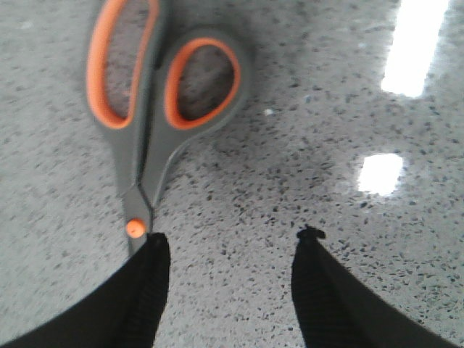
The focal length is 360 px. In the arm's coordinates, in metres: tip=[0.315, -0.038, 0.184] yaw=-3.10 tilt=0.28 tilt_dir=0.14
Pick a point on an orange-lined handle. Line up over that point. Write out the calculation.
Orange-lined handle: at (176, 119)
Where the gripper would land: (266, 180)
Gap right in the image ≈ -0.044 m
Gap up in the image ≈ 0.028 m
Image right, in the arm's axes = (cos(yaw), sin(yaw)) = (cos(-3.10), sin(-3.10)) = (-0.999, -0.042)
Image up, in the arm's axes = (-sin(yaw), cos(yaw)) = (0.042, -0.999)
Move = gap right * image right + gap up * image up = -0.044 * (-0.999, -0.042) + 0.028 * (0.042, -0.999) = (0.045, -0.026) m
New position = tip + move = (0.315, -0.038) + (0.045, -0.026) = (0.360, -0.064) m
Length of the move = sqrt(0.045^2 + (-0.026)^2) = 0.052 m
Lined up before the move (within 0.02 m)? 0.052 >= 0.02, so no
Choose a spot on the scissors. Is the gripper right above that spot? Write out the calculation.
Scissors: at (147, 138)
Where the gripper would land: (266, 180)
Gap right in the image ≈ -0.059 m
Gap up in the image ≈ 0.016 m
Image right, in the arm's axes = (cos(yaw), sin(yaw)) = (cos(-3.10), sin(-3.10)) = (-0.999, -0.042)
Image up, in the arm's axes = (-sin(yaw), cos(yaw)) = (0.042, -0.999)
Move = gap right * image right + gap up * image up = -0.059 * (-0.999, -0.042) + 0.016 * (0.042, -0.999) = (0.060, -0.014) m
New position = tip + move = (0.315, -0.038) + (0.060, -0.014) = (0.375, -0.052) m
Length of the move = sqrt(0.060^2 + (-0.014)^2) = 0.062 m
Lined up (within 0.02 m)? 0.062 >= 0.02, so no
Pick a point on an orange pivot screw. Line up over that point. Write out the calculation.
Orange pivot screw: at (135, 228)
Where the gripper would land: (266, 180)
Gap right in the image ≈ -0.067 m
Gap up in the image ≈ -0.035 m
Image right, in the arm's axes = (cos(yaw), sin(yaw)) = (cos(-3.10), sin(-3.10)) = (-0.999, -0.042)
Image up, in the arm's axes = (-sin(yaw), cos(yaw)) = (0.042, -0.999)
Move = gap right * image right + gap up * image up = -0.067 * (-0.999, -0.042) + (-0.035) * (0.042, -0.999) = (0.065, 0.038) m
New position = tip + move = (0.315, -0.038) + (0.065, 0.038) = (0.380, 0.000) m
Length of the move = sqrt(0.065^2 + 0.038^2) = 0.075 m
Lined up before the move (within 0.02 m)? 0.075 >= 0.02, so no
